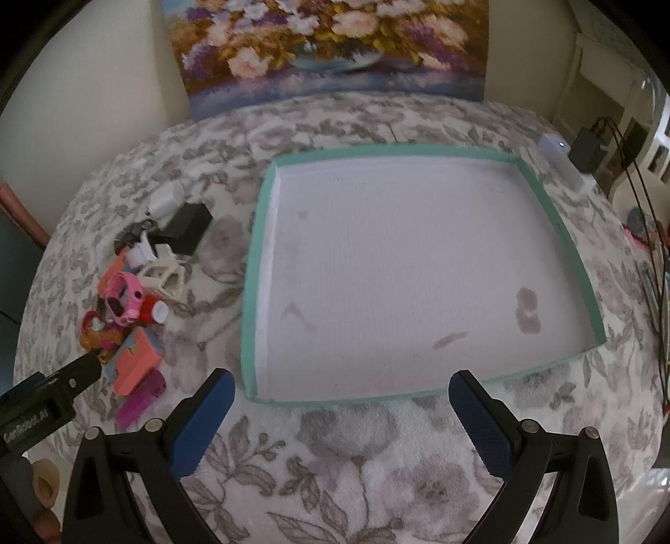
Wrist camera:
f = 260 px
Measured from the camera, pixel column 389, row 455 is 15 cm away.
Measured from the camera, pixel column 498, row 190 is 23 cm away.
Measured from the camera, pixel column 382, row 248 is 21 cm away.
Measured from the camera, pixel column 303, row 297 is 20 cm away.
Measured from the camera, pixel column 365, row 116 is 31 cm away.
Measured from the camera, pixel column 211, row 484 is 14 cm away.
